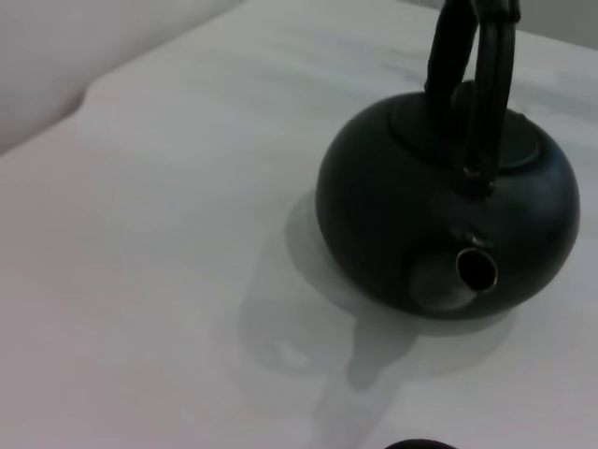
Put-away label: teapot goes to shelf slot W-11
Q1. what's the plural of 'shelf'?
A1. shelves

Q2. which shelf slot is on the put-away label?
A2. The label says slot W-11.

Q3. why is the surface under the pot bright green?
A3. It isn't green, the surface is a pale whitish colour.

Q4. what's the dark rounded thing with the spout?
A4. a teapot or kettle

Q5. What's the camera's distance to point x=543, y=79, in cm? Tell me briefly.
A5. In camera coordinates, point x=543, y=79 has a depth of 54.8 centimeters.

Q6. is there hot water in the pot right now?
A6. Can't tell from a photo whether there's water in it or how hot it is.

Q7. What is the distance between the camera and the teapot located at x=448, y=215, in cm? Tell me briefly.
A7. The z-distance from the camera to the teapot located at x=448, y=215 is 24.0 centimeters.

